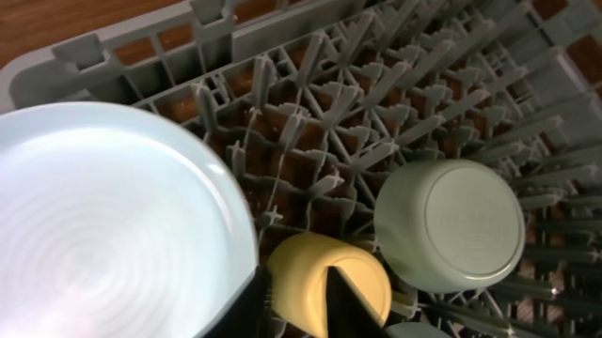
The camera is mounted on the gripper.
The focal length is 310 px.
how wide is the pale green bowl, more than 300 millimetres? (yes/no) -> no
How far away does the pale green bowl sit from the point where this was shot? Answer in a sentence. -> It's about 222 millimetres away.
